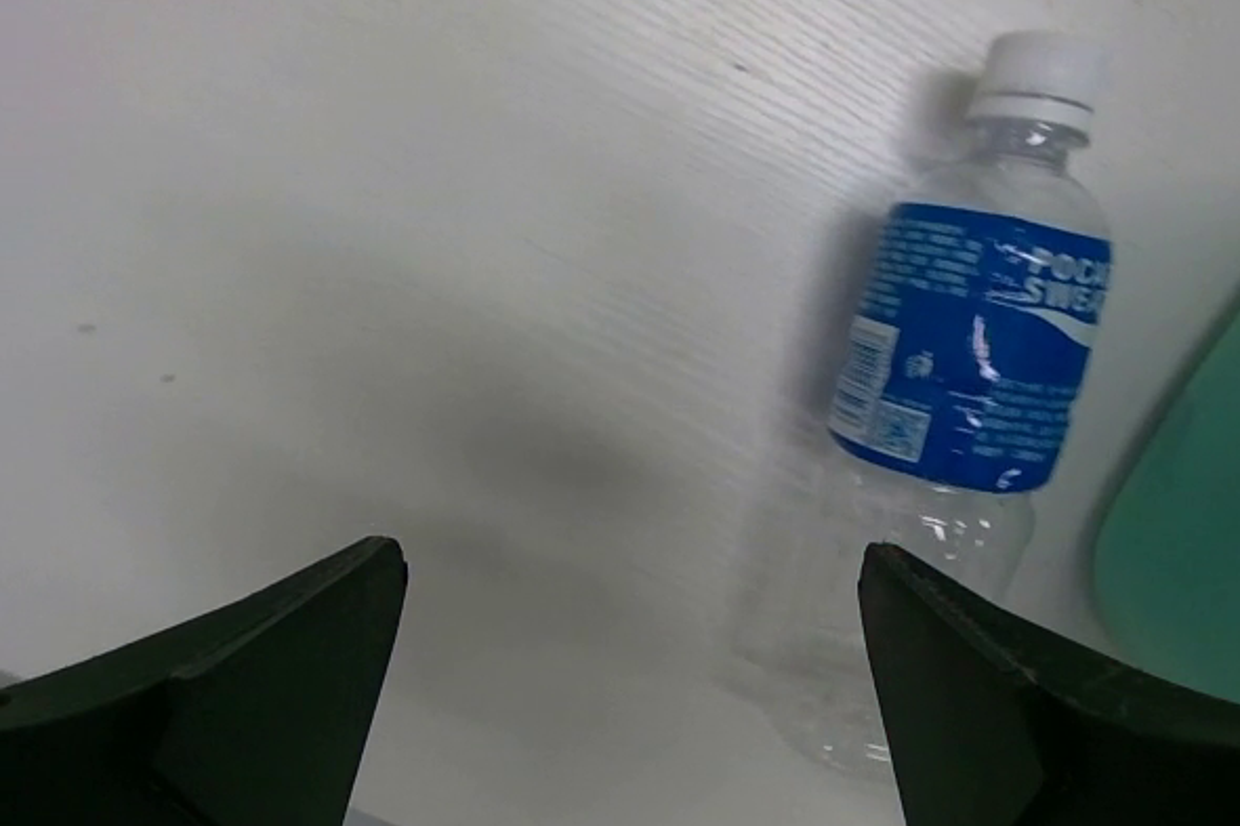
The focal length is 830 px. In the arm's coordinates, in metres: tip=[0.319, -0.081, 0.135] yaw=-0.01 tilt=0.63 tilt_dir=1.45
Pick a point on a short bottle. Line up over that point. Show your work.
Short bottle: at (974, 331)
Where the gripper would land: (615, 419)
Offset right in the picture ~ 0.088 m
Offset up in the picture ~ 0.035 m
Picture right, in the arm's axes = (cos(yaw), sin(yaw)) = (cos(-0.01), sin(-0.01)) = (1.000, -0.010)
Picture up, in the arm's axes = (-sin(yaw), cos(yaw)) = (0.010, 1.000)
Move = offset right * picture right + offset up * picture up = 0.088 * (1.000, -0.010) + 0.035 * (0.010, 1.000) = (0.088, 0.034) m
New position = tip + move = (0.319, -0.081) + (0.088, 0.034) = (0.407, -0.047) m
Distance to move = sqrt(0.088**2 + 0.034**2) = 0.094 m
Already lined up (within 0.02 m)? 0.094 >= 0.02, so no
